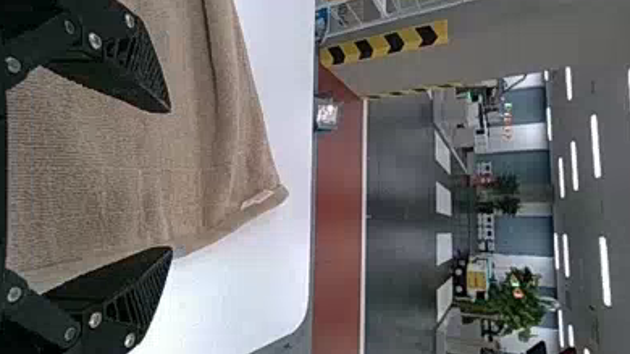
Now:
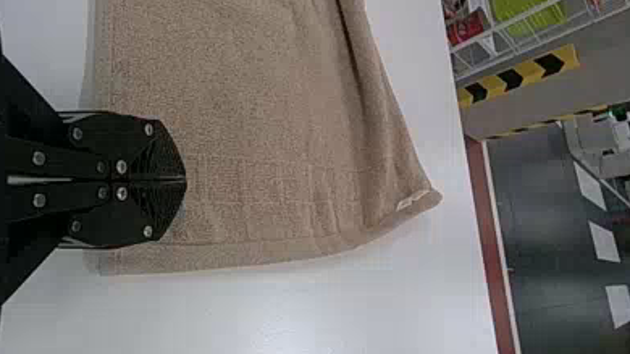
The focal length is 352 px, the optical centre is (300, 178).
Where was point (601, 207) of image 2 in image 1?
[447, 171]
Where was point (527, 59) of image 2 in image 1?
[410, 25]
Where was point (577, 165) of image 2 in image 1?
[436, 133]
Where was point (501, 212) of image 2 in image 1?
[369, 166]
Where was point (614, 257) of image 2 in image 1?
[448, 212]
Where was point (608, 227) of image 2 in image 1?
[448, 187]
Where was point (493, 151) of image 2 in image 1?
[372, 110]
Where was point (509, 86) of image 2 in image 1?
[392, 49]
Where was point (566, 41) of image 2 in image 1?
[441, 15]
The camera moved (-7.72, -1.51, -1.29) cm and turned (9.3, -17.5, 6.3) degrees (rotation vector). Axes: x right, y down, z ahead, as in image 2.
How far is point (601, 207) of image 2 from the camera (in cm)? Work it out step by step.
Same point in image 1: (447, 171)
Lens distortion: small
Without the rotation = (447, 171) rotated by (-9.3, 17.5, -6.3) degrees = (600, 207)
Shift in x = 600 - 601 = -1 px, too small to triangulate
Depth by eye ~ 624.4 cm
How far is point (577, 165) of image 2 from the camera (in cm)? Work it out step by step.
Same point in image 1: (436, 133)
Lens distortion: small
Without the rotation = (436, 133) rotated by (-9.3, 17.5, -6.3) degrees = (574, 164)
Shift in x = 574 - 577 = -3 px, too small to triangulate
Depth by eye ~ 567.8 cm
